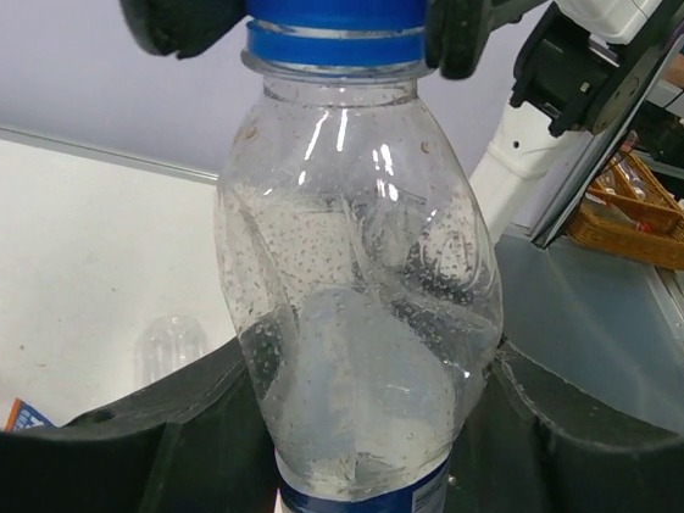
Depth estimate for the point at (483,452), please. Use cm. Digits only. 9.8
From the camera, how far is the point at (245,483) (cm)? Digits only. 9.5
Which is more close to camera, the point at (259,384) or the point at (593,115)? point at (259,384)
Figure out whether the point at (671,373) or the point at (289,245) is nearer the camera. point at (289,245)
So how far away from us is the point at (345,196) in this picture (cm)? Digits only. 8.1
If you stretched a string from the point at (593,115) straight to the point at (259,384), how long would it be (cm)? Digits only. 41.6
